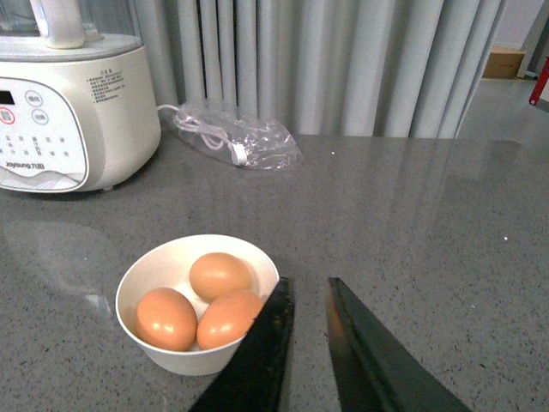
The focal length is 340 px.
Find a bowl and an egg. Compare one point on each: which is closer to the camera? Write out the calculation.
Bowl: at (165, 266), depth ≈ 28.7 cm
Egg: at (166, 322), depth ≈ 23.0 cm
Comparison: 23.0 < 28.7
Closer: egg
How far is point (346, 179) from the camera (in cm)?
50.3
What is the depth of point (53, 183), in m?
0.40
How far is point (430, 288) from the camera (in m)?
0.32
